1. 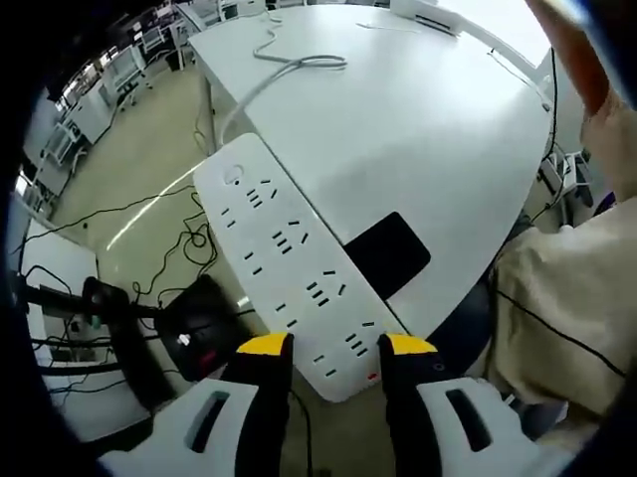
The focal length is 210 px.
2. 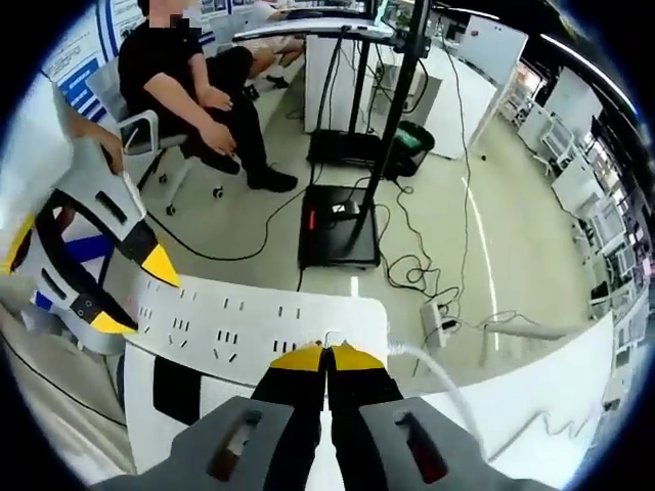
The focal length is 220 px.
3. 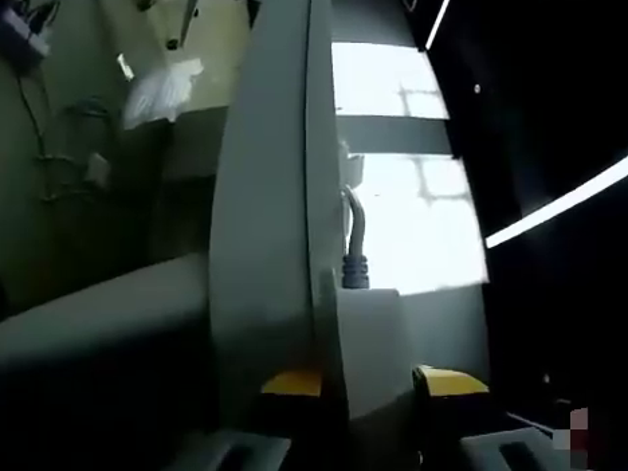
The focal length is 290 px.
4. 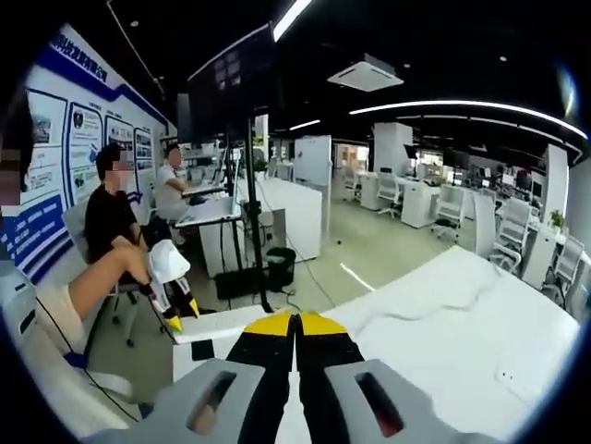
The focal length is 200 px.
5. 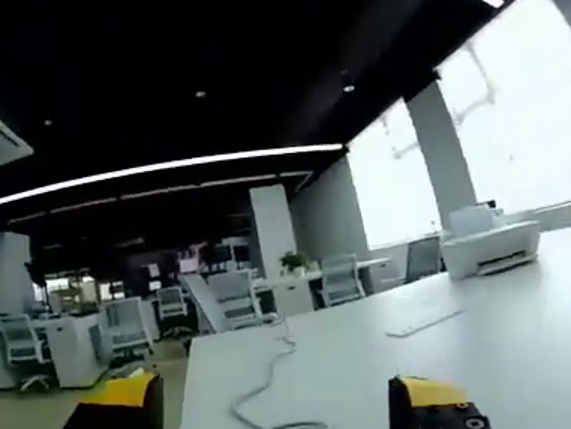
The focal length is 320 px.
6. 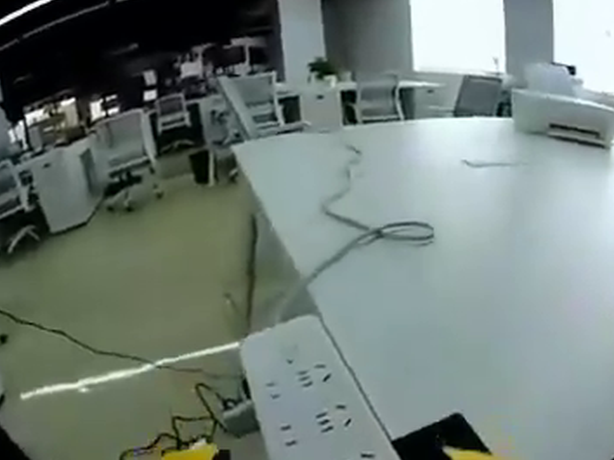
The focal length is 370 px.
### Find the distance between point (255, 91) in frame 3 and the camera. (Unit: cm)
20.6

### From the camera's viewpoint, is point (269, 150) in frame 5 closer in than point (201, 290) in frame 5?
Nope

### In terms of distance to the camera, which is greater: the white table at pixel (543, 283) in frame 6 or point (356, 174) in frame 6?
point (356, 174) in frame 6

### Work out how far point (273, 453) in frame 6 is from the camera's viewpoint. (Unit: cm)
19.2

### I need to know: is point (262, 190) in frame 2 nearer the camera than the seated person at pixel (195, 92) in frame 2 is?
Nope

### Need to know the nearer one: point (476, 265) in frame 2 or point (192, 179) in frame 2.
point (476, 265) in frame 2

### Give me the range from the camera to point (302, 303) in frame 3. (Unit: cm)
13.6

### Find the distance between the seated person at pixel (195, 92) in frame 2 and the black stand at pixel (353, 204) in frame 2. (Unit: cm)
87.0

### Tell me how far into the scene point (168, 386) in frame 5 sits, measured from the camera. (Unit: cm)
255.1

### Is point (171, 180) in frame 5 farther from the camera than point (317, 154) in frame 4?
Yep

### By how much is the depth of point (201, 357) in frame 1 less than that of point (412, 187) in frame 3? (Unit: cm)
255.9

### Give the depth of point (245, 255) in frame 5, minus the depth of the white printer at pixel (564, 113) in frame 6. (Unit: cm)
498.2

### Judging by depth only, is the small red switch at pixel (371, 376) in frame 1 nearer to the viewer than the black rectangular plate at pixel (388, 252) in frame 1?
Yep

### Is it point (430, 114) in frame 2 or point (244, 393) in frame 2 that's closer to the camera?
point (244, 393) in frame 2

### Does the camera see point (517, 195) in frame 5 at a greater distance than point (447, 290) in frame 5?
Yep

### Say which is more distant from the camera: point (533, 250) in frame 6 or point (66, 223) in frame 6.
point (66, 223) in frame 6

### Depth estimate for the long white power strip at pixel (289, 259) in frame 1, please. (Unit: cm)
13.6

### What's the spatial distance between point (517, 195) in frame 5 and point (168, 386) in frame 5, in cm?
376.5

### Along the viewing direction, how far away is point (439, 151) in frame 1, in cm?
19.5

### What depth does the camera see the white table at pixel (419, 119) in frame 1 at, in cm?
21.1

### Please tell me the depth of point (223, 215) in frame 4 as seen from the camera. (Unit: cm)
72.6

